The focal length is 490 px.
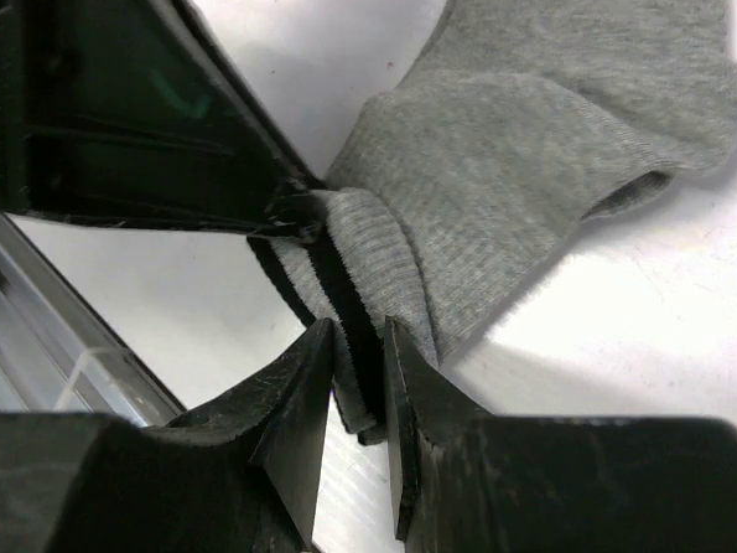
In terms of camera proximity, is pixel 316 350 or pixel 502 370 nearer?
pixel 316 350

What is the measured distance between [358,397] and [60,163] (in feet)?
0.336

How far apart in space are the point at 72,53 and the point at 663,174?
15.0cm

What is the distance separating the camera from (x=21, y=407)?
244 millimetres

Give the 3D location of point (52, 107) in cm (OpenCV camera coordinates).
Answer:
(-7.8, -4.1, 11.9)

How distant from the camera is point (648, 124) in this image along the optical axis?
0.407 ft

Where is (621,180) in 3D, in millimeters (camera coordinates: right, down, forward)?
(63, -24, 120)

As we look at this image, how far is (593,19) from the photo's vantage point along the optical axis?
139mm

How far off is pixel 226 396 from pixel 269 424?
0.018 m

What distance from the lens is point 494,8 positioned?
155 millimetres

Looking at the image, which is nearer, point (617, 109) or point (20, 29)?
point (20, 29)

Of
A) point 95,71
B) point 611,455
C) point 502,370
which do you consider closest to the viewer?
point 611,455

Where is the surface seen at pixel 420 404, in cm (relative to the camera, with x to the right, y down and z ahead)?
(0.9, 2.2, 8.4)

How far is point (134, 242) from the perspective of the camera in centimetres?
22.9

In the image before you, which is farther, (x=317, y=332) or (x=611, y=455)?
(x=317, y=332)

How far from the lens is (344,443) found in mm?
164

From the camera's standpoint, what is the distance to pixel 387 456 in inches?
6.15

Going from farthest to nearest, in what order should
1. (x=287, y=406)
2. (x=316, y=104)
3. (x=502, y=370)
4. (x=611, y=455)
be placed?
(x=316, y=104)
(x=502, y=370)
(x=287, y=406)
(x=611, y=455)

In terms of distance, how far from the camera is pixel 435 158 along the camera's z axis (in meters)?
0.152

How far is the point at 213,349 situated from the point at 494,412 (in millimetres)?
113

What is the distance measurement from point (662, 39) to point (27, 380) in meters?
0.302

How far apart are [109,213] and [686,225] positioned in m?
0.155

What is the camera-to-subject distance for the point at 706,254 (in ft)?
0.407
